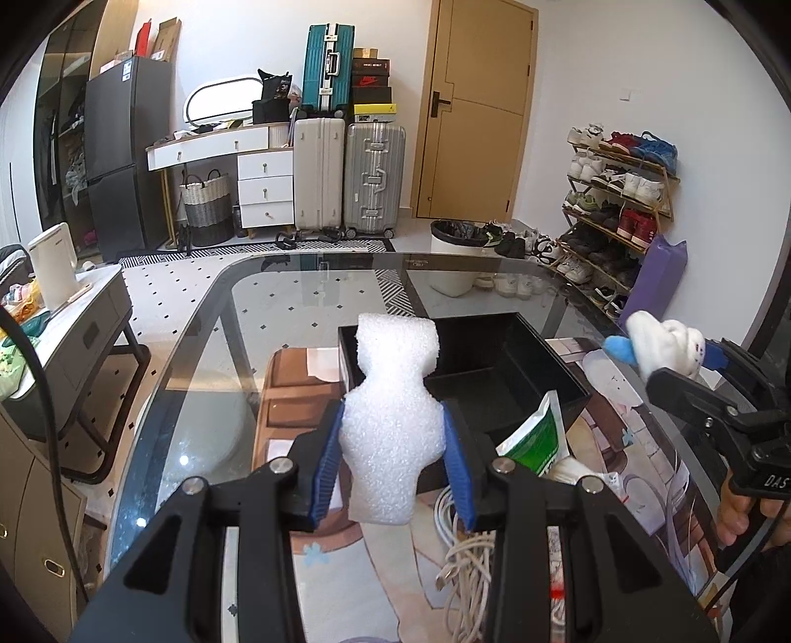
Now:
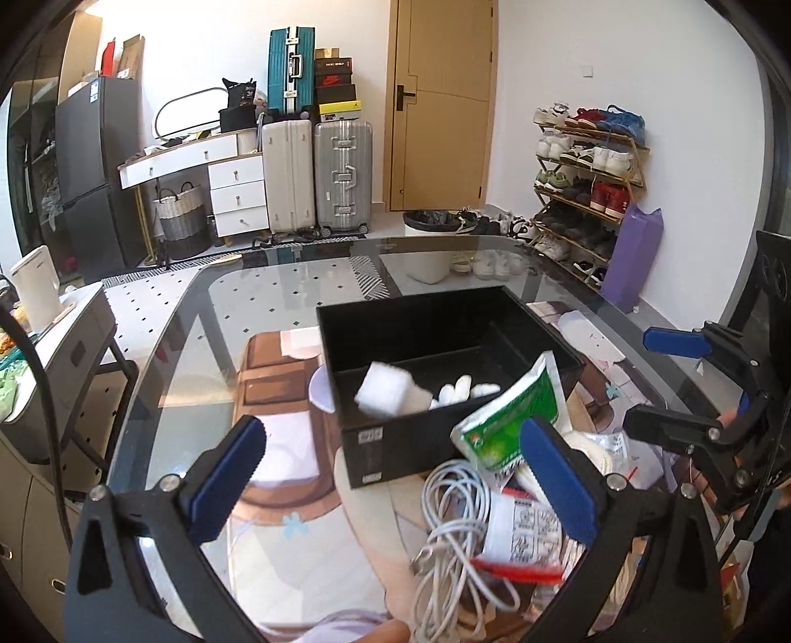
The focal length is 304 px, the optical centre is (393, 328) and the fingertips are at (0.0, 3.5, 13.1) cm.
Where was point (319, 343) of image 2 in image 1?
[343, 363]
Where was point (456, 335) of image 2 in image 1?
[473, 362]
